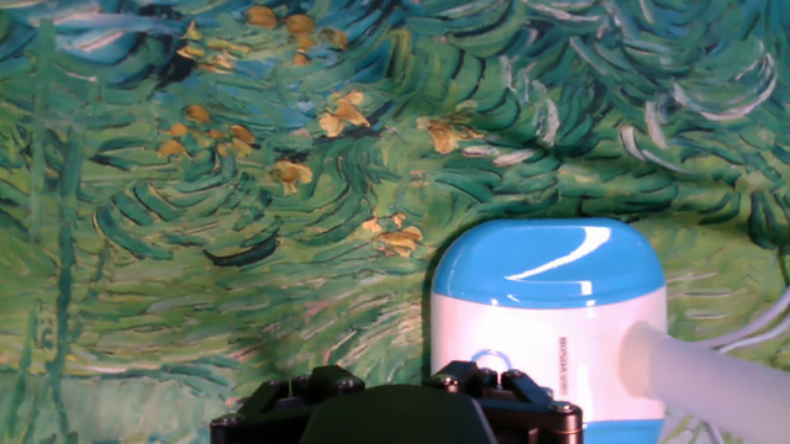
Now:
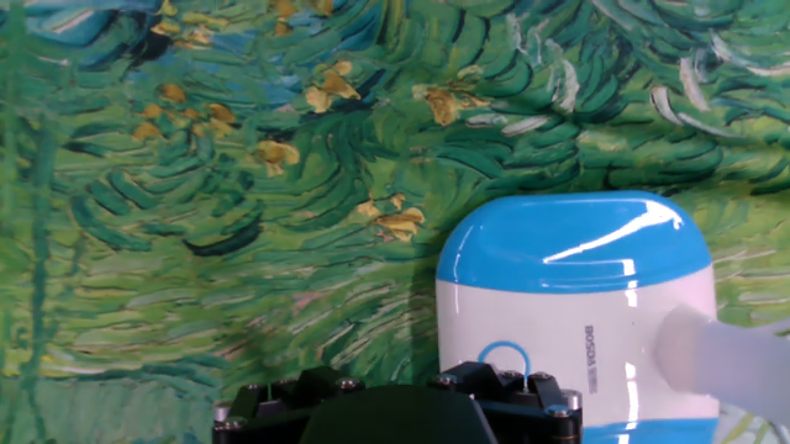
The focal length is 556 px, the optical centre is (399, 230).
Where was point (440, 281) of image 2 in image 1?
[434, 294]
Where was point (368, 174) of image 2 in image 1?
[373, 194]
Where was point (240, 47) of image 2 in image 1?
[260, 73]
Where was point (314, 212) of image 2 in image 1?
[323, 228]
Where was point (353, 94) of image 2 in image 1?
[363, 121]
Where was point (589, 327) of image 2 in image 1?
[563, 338]
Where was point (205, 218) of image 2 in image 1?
[226, 231]
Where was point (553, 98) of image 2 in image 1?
[537, 132]
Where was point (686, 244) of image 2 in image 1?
[644, 267]
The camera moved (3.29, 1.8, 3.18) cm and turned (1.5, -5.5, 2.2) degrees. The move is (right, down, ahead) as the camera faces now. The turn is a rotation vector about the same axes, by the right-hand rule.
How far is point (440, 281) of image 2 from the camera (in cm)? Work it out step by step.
In image 1: (434, 294)
Lens distortion: small
Without the rotation = (434, 294) rotated by (-1.5, 5.5, -2.2) degrees = (491, 307)
Disparity in x = 491 - 440 = 51 px
Pixels from centre = 491 - 399 = 92 px
Depth = (focal length * move right - pixels from centre * move ahead) / disparity = (556 * 3.29 - 92 * 3.18) / 51 = (1829.24 - 292.56) / 51 = 1536.68 / 51 = 30.1 cm
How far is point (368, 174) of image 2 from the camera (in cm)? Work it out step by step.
In image 1: (373, 194)
Lens distortion: small
Without the rotation = (373, 194) rotated by (-1.5, 5.5, -2.2) degrees = (425, 209)
Disparity in x = 425 - 368 = 57 px
Pixels from centre = 425 - 399 = 26 px
Depth = (focal length * move right - pixels from centre * move ahead) / disparity = (556 * 3.29 - 26 * 3.18) / 57 = (1829.24 - 82.68) / 57 = 1746.56 / 57 = 30.6 cm
